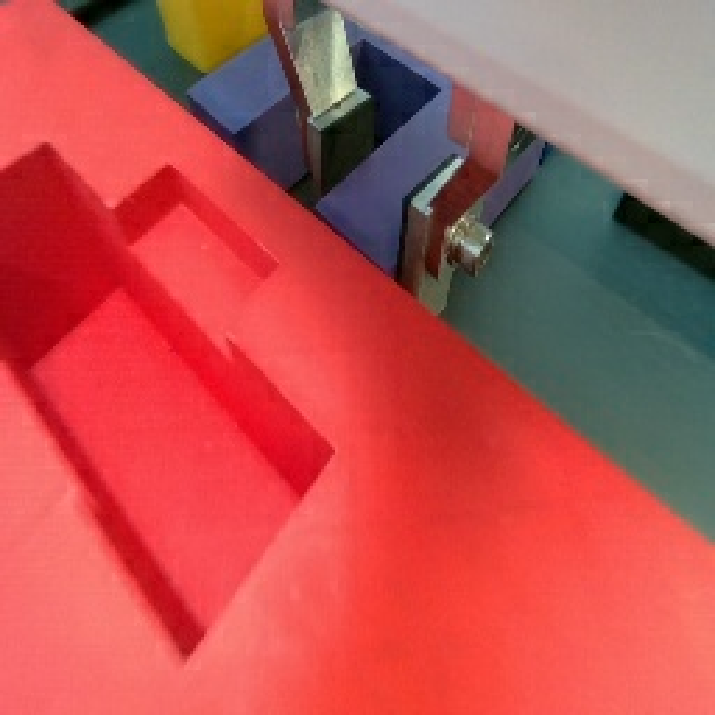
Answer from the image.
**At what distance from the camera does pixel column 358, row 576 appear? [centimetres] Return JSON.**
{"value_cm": 6.9}

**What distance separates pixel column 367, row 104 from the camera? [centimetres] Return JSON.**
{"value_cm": 13.8}

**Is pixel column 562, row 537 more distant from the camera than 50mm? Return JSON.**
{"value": true}

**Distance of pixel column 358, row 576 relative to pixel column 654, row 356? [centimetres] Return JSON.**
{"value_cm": 13.4}

